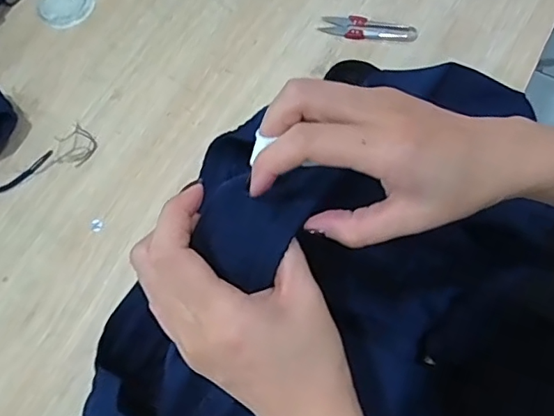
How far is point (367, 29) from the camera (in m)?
0.555
